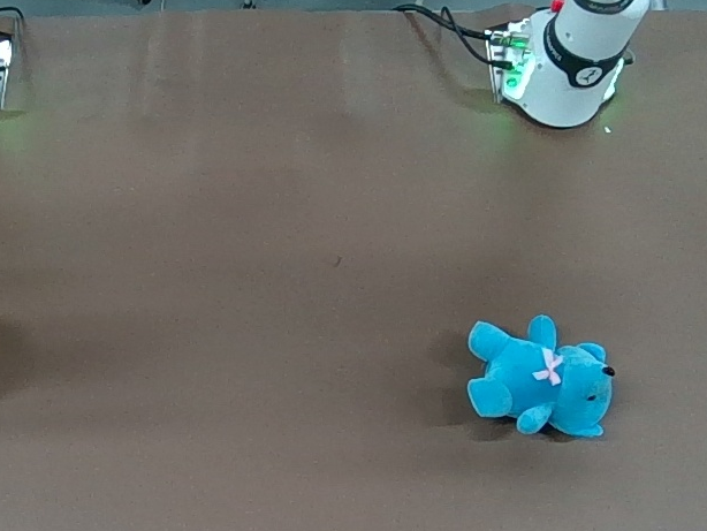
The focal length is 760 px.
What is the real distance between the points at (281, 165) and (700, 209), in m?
0.676
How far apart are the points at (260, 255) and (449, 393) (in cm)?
35.9
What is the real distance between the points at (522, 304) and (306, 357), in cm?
34.2
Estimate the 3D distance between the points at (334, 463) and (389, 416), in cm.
11.0
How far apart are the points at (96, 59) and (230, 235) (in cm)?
42.9
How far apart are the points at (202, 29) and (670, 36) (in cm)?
82.9
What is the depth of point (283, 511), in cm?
105.9
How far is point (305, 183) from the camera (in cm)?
123.9
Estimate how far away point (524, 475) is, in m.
1.065
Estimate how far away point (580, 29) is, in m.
1.120
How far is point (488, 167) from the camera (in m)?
1.254
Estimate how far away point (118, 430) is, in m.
1.104
